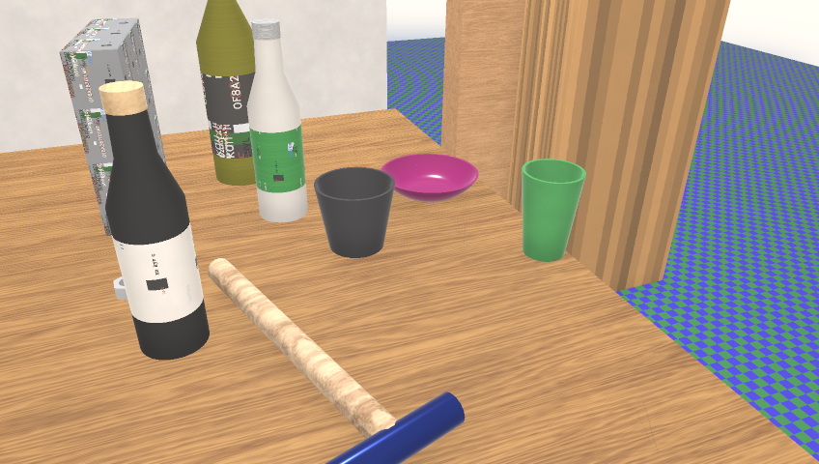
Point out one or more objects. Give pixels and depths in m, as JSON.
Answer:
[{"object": "bowl", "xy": [431, 176], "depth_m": 0.876}, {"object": "bottle", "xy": [275, 130], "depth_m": 0.708}]

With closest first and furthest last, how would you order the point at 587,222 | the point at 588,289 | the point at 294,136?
the point at 588,289, the point at 294,136, the point at 587,222

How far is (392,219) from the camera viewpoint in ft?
2.536

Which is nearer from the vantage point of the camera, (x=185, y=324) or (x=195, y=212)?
(x=185, y=324)

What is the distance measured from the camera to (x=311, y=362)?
19.90 inches

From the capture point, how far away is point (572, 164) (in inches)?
26.74

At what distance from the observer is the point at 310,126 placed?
107.0 centimetres

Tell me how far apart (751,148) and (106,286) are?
3.329 m

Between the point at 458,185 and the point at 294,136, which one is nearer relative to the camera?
the point at 294,136

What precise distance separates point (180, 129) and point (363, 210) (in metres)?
0.600

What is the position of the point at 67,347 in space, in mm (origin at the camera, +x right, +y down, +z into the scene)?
(-303, 102, 555)

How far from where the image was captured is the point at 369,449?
42.4cm

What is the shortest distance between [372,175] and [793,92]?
170.43 inches

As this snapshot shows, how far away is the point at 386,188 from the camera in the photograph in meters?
0.705

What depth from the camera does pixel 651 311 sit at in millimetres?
1960

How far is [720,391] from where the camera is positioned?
0.514 metres

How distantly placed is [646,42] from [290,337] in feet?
4.742

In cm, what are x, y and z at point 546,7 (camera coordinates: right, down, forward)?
(35.9, -58.9, 164.3)
